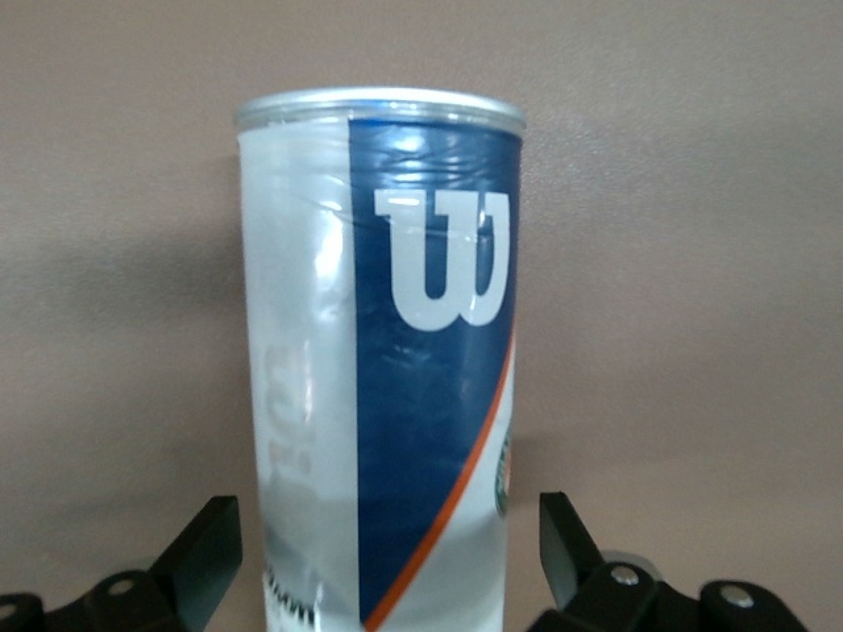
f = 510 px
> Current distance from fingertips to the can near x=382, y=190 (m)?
0.105 metres
